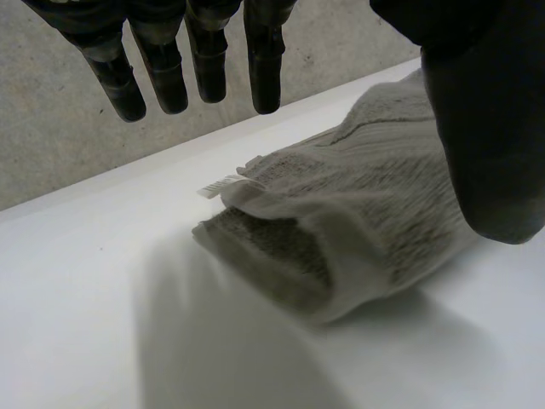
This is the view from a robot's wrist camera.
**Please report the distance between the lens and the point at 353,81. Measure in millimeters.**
756mm

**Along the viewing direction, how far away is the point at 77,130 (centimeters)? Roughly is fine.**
57cm

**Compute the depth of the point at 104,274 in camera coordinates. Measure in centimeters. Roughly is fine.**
24cm

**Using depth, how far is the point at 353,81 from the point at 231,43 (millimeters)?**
291mm

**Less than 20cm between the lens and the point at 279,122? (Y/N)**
N

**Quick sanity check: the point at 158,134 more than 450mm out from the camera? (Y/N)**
Y

